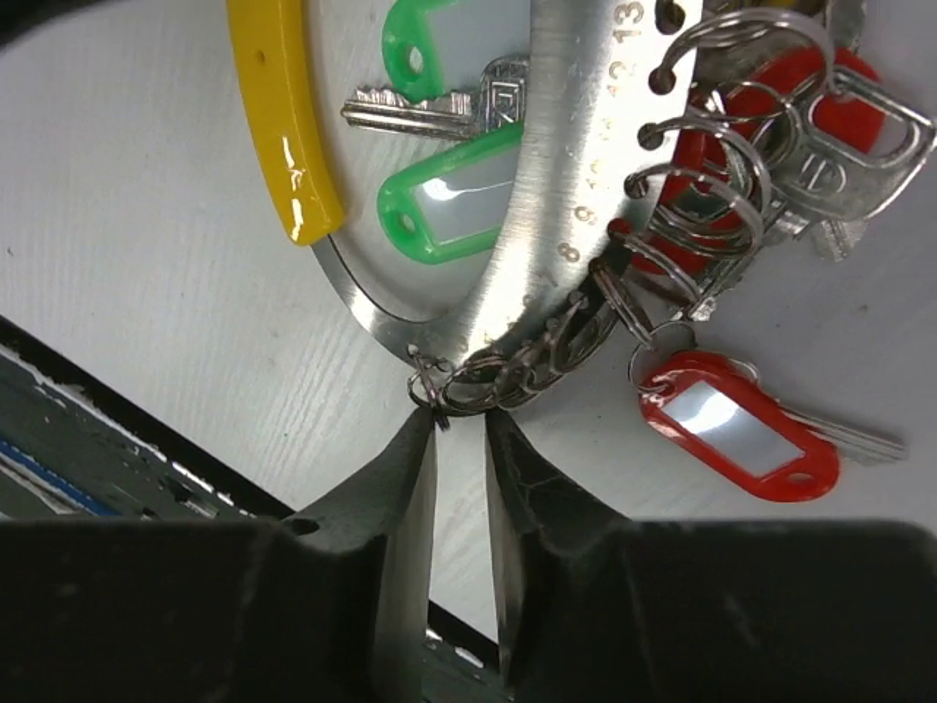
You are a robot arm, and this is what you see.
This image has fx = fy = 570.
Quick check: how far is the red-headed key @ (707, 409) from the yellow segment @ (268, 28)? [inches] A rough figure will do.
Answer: Roughly 5in in a straight line.
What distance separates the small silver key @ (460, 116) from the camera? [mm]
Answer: I'd say 112mm.
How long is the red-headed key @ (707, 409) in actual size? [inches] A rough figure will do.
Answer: close to 2in
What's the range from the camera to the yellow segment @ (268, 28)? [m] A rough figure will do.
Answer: Roughly 0.11m from the viewpoint.
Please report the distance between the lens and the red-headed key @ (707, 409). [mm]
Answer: Approximately 126mm.
